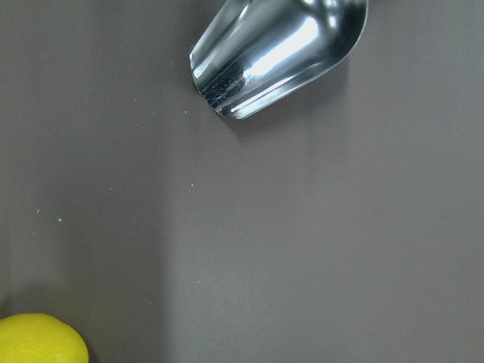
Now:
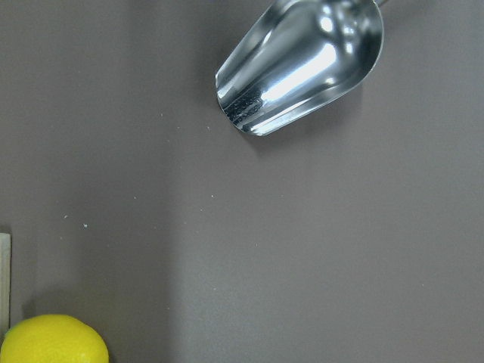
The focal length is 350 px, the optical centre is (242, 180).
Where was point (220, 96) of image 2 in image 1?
[196, 76]
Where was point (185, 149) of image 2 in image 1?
[162, 136]
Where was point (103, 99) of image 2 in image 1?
[71, 85]
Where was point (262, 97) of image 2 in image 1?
[243, 76]
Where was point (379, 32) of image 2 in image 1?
[363, 4]
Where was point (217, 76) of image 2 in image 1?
[191, 55]
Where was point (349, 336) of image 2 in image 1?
[340, 326]
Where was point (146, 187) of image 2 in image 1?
[122, 177]
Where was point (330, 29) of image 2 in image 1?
[312, 2]
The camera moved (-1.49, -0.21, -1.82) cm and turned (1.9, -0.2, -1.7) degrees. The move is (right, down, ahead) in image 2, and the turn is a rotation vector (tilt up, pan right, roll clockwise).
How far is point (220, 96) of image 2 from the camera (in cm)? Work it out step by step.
Match in image 1: (196, 76)
Lens distortion: small
Without the rotation = (196, 76) rotated by (-1.9, 0.2, 1.7) degrees = (201, 87)
Shift in x = 201 − 220 = -19 px
Pixels from centre = 201 − 242 = -41 px
Depth = (focal length × move right − pixels from centre × move ahead) / shift = (350 × (-1.49) − (-41) × (-1.82)) / (-19) = (-521.5 − 74.62) / (-19) = -596.12 / (-19) = 31.4 cm
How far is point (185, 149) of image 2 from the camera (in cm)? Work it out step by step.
Match in image 1: (162, 136)
Lens distortion: small
Without the rotation = (162, 136) rotated by (-1.9, 0.2, 1.7) degrees = (165, 145)
Shift in x = 165 − 185 = -20 px
Pixels from centre = 165 − 242 = -77 px
Depth = (focal length × move right − pixels from centre × move ahead) / shift = (350 × (-1.49) − (-77) × (-1.82)) / (-20) = (-521.5 − 140.14) / (-20) = -661.64 / (-20) = 33.1 cm
